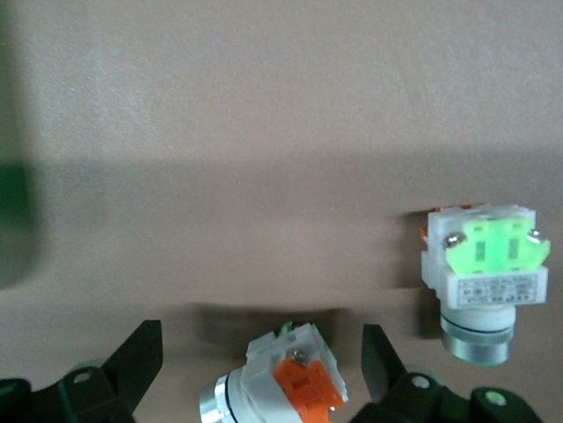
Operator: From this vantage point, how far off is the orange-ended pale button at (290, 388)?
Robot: 141 mm
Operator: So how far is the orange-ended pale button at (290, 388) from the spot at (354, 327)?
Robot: 43 mm
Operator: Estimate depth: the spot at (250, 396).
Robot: 142 mm
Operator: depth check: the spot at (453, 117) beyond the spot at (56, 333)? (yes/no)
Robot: no
